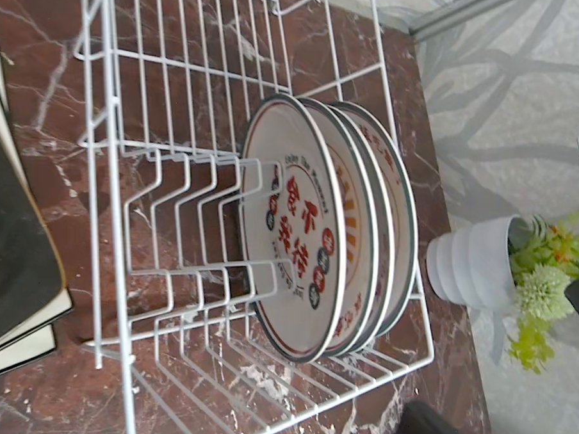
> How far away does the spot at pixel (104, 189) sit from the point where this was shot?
~34.5 centimetres.
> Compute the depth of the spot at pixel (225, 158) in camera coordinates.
~42.6 centimetres.
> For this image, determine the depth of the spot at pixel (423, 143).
~80.4 centimetres.
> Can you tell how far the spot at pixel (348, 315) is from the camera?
~32.3 centimetres.
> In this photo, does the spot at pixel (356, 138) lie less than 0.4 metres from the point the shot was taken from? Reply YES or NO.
YES.
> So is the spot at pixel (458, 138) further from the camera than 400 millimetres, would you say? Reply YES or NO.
YES.
